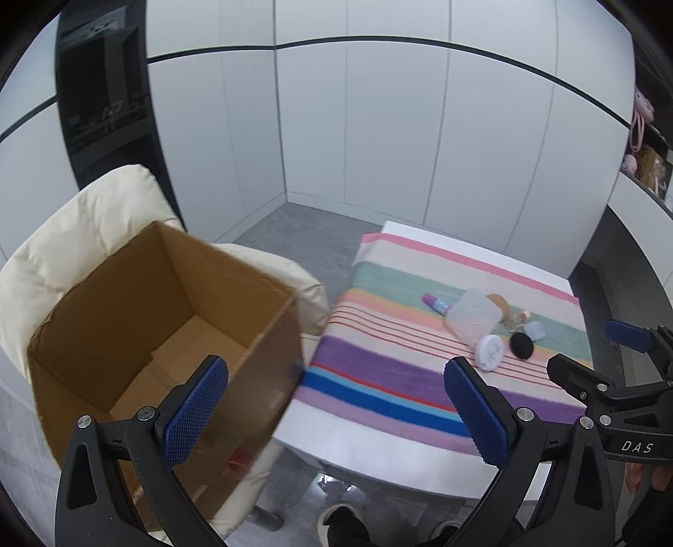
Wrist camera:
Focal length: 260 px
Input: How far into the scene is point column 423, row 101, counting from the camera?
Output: 0.871 meters
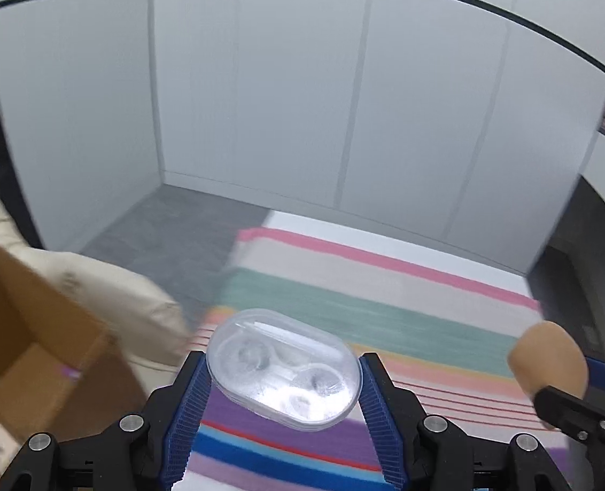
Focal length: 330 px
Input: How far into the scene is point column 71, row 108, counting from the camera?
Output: 0.880 meters
